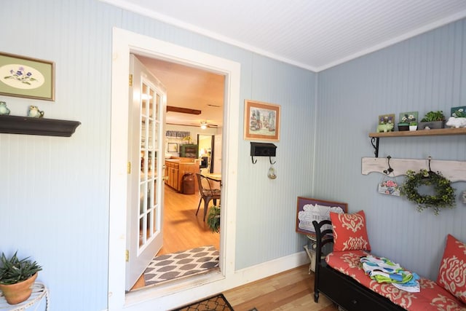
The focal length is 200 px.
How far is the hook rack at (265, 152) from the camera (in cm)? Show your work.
Endpoints: (250, 153), (276, 153)
Actual size ≈ 28.1 cm
Size in the image = 276 - 250 = 26 px
Distance = focal length * actual size / size in the image = 200 * 28.1 / 26 = 216.2 cm
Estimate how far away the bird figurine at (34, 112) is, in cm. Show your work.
Endpoints: (27, 112), (44, 112)
Actual size ≈ 10.5 cm
Size in the image = 44 - 27 = 17 px
Distance = focal length * actual size / size in the image = 200 * 10.5 / 17 = 123.5 cm
